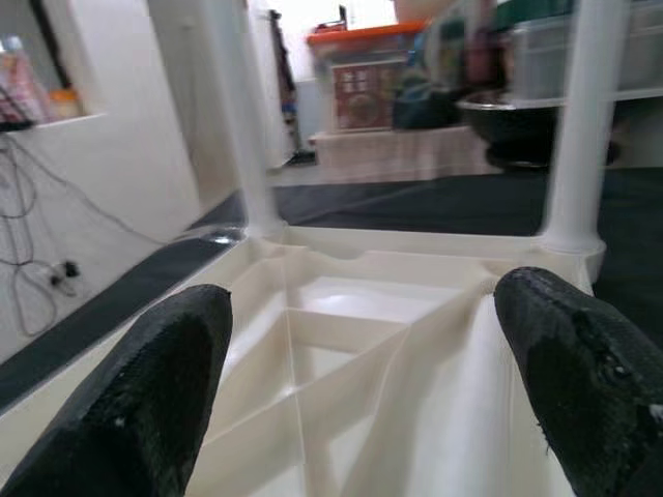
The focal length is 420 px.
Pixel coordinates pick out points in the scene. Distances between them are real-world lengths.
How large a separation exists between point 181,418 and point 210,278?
0.337 m

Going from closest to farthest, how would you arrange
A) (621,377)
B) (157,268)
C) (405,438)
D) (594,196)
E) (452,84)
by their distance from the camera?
(621,377), (405,438), (594,196), (157,268), (452,84)

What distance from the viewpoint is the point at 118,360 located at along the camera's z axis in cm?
6.6

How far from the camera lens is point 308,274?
409 millimetres

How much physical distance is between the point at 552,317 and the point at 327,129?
1.045m

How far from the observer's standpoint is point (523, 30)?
0.801 meters

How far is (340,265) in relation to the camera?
0.411 meters

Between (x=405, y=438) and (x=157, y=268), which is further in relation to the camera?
(x=157, y=268)

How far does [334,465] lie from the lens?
22.0 cm

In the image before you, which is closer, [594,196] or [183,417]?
[183,417]

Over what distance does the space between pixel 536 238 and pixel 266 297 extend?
24.8 cm

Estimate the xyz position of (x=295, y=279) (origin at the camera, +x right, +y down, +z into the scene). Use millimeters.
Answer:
(-35, 32, 401)

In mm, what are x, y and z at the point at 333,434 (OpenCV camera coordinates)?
(1, 106, 235)

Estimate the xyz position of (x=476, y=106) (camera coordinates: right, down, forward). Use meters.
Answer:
(0.301, -0.292, 0.876)

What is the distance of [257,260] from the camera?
0.431 metres

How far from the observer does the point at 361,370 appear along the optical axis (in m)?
0.260

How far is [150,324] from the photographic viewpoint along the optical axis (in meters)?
0.074

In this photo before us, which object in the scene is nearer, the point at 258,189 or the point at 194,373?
the point at 194,373

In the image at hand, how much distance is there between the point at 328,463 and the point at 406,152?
0.960 meters

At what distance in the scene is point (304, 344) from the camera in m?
0.307

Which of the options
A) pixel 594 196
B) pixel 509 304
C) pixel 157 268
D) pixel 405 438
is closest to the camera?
pixel 509 304

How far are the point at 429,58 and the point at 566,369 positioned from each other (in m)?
1.025

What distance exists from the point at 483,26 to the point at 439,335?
896 millimetres
